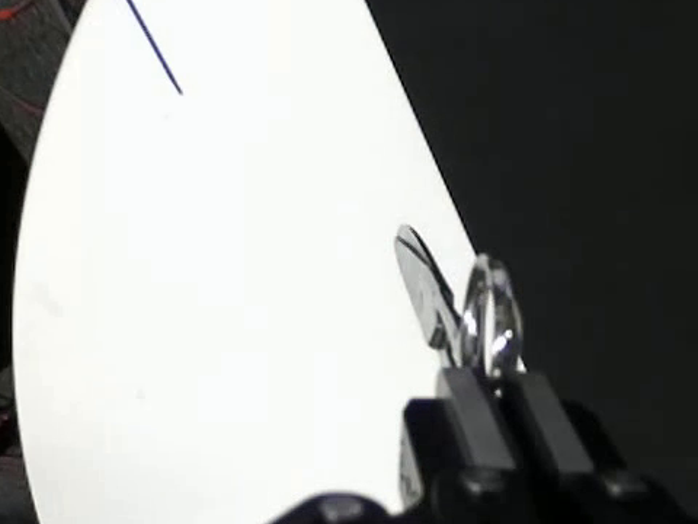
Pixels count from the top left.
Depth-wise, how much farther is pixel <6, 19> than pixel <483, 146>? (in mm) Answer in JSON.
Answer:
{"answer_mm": 971}
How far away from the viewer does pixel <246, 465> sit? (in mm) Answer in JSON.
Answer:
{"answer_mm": 561}
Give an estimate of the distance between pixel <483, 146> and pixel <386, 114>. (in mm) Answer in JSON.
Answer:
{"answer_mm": 44}
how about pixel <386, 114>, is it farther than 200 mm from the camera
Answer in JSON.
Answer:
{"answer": true}
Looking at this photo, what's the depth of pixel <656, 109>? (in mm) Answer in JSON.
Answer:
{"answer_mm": 384}
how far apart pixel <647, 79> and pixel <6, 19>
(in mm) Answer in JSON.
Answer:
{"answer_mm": 1198}
